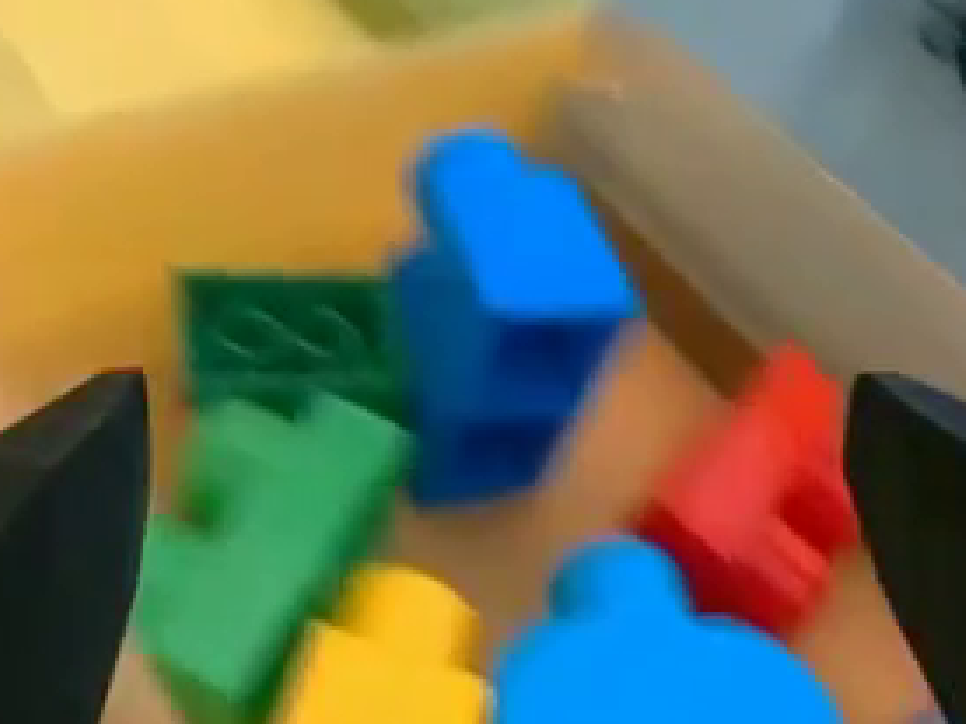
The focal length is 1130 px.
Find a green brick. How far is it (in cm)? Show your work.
Pixel: (292, 337)
Edges: (185, 343), (395, 348)
Span in the image = √((395 - 185)² + (348 - 343)²) = 210 px
Actual span ≈ 4.6 cm
Distance = focal length × actual span / span in the image = 1130 × 4.6 / 210 = 24.8 cm
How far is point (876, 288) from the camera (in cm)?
25.4
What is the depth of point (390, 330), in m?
0.25
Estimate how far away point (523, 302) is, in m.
0.21
